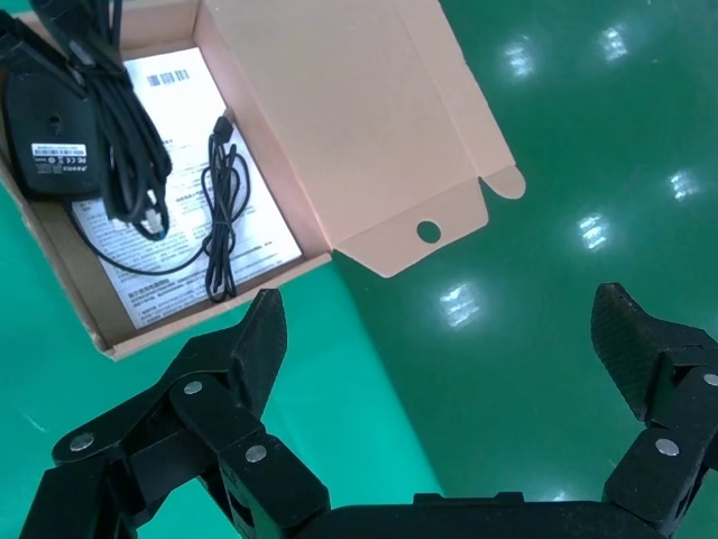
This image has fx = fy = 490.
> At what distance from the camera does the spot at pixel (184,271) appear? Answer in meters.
0.417 m.
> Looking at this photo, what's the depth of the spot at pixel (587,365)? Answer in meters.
0.592 m.
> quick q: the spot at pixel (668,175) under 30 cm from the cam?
Nope.
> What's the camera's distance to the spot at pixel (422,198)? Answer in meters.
0.462 m.
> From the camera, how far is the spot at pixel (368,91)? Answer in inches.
18.1 in.
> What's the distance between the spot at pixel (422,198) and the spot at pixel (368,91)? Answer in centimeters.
11.1 cm.
